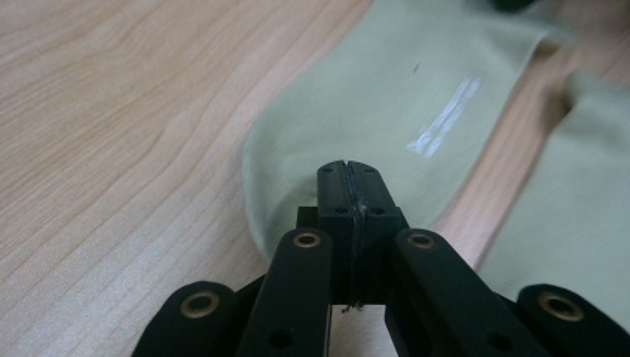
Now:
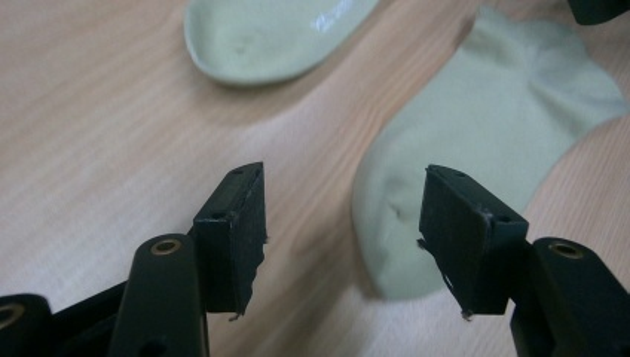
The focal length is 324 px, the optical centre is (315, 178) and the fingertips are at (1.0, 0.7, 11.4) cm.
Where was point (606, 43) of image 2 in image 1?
out of view
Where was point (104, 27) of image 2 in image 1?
[76, 160]
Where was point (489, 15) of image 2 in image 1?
[594, 88]
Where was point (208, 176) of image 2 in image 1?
out of view
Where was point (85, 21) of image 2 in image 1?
[51, 154]
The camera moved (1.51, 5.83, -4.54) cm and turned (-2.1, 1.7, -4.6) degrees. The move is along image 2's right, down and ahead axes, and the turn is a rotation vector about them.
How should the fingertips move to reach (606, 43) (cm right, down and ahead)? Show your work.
Same point in image 1: out of view, so can't triangulate
Depth ≈ 20.4 cm
Right of the camera ≈ 18.5 cm
Down from the camera ≈ -8.6 cm
Offset = (right, down, depth) - fingertips = (18.5, -8.6, 20.4) - (1.0, 0.7, 11.4) = (17.5, -9.3, 9.0) cm
Between the fingers? no
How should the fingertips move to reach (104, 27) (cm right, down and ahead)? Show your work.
Same point in image 1: (76, 160)
Lens distortion: small
With the camera's turn undone = (76, 160) rotated by (2.1, -1.7, 4.6) degrees = (63, 127)
Parallax in y = 127 - 27 = 100 px
Pixels from centre = 127 - 178 = -51 px
Depth = (focal length × move down - pixels from centre × move ahead) / parallax = (324 × 5.83 - (-51) × (-4.54)) / 100 = (1888.92 - 231.54) / 100 = 1657.38 / 100 = 16.6 cm
Right of the camera ≈ -10.9 cm
Down from the camera ≈ -7.9 cm
Offset = (right, down, depth) - fingertips = (-10.9, -7.9, 16.6) - (1.0, 0.7, 11.4) = (-11.9, -8.6, 5.2) cm
Between the fingers? no
